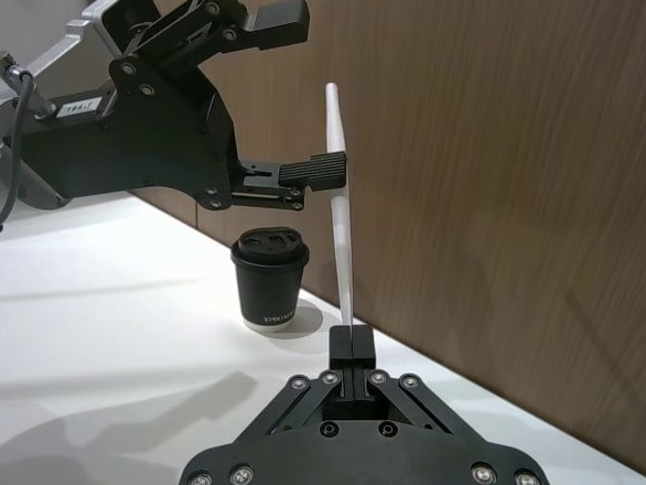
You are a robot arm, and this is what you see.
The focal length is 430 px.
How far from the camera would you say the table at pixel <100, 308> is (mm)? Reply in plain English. The table at pixel <100, 308> sits 520 mm from the camera.
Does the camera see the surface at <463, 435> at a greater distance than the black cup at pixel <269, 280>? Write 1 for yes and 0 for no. 0
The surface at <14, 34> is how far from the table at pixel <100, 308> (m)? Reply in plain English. The 3D distance between the table at pixel <100, 308> and the surface at <14, 34> comes to 0.567 m.
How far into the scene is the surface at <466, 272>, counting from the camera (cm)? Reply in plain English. The camera sees the surface at <466, 272> at a depth of 43.5 cm.
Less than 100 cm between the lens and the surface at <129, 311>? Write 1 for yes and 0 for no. 1
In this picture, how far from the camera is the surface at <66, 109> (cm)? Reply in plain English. Measured from the camera, the surface at <66, 109> is 19.8 cm away.
